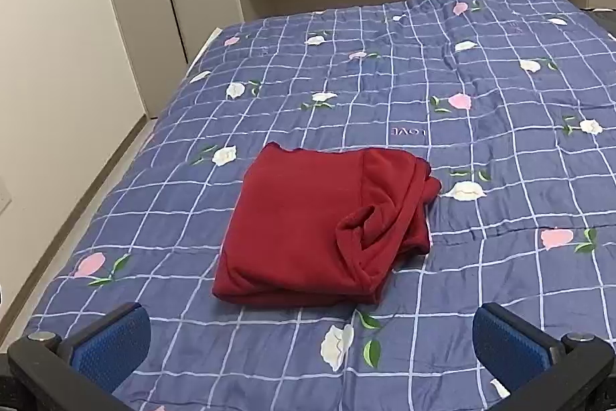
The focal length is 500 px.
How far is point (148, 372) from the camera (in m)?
0.478
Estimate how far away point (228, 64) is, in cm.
113.5
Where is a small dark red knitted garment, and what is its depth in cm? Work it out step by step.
Location: (322, 225)
Edge pixels: (229, 223), (427, 232)
Size in pixels = sqrt((427 - 229)^2 + (232 - 223)^2) = 198 px
Actual size: about 22.4 cm
Distance = focal length * actual size / size in pixels = 500 * 22.4 / 198 = 56.6 cm
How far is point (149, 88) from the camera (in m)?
2.111
